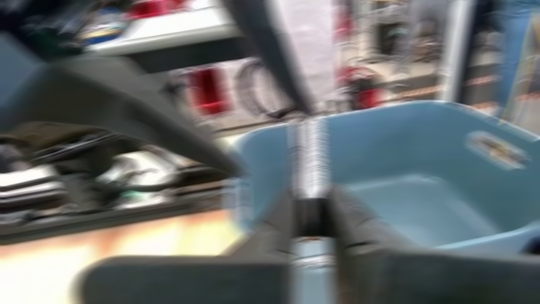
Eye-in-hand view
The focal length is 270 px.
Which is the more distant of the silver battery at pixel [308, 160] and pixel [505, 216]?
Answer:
Pixel [505, 216].
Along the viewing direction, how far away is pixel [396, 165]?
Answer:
Approximately 28 cm.
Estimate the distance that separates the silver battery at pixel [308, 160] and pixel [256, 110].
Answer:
Approximately 109 cm.
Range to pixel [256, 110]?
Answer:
Approximately 118 cm.
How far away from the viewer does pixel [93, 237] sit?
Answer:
Approximately 28 cm.
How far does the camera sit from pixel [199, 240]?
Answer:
Approximately 25 cm.
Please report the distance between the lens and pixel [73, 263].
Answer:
Approximately 25 cm.
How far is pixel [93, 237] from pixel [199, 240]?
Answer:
Approximately 12 cm.
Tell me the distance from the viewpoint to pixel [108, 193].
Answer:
Approximately 28 cm.
